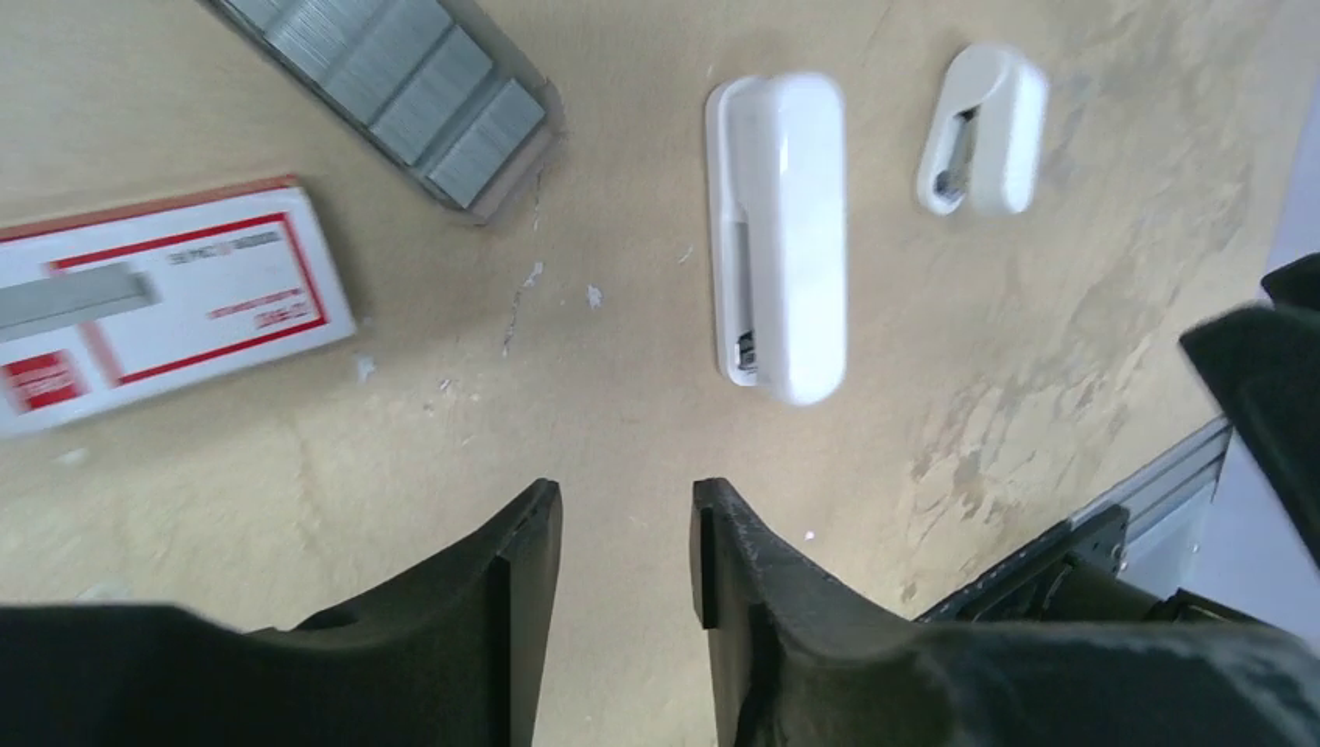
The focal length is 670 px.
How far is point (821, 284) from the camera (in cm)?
21.3
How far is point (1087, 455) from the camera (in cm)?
46.3
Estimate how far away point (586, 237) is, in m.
0.206
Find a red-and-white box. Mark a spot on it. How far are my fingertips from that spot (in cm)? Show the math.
Where the fingertips would meet: pixel (634, 493), depth ≈ 14.8 cm
Red-and-white box: pixel (221, 249), depth ≈ 14.2 cm
Forward = object depth - fingertip depth = 14.2 - 14.8 = -0.6 cm
Right of the fingertips ≈ -8.9 cm
Down from the fingertips ≈ -5.3 cm
Total distance = √(forward² + right² + down²) = √((-0.6)² + (-8.9)² + (-5.3)²) = 10.4 cm
